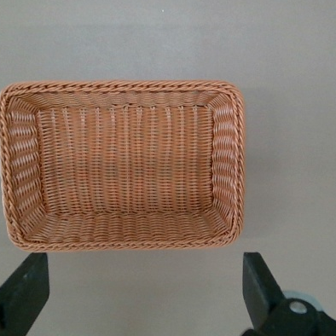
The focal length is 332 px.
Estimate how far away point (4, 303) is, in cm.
11.5
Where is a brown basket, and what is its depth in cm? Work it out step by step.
Pixel: (123, 85)
Opposite edges: (0, 167), (245, 164)
Size in pixels = √((245 − 0)² + (167 − 164)²) = 245 px
Actual size ≈ 32.5 cm
Distance from the camera = focal length × actual size / size in pixels = 332 × 32.5 / 245 = 44.0 cm
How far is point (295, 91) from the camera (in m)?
0.526
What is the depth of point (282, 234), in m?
0.562
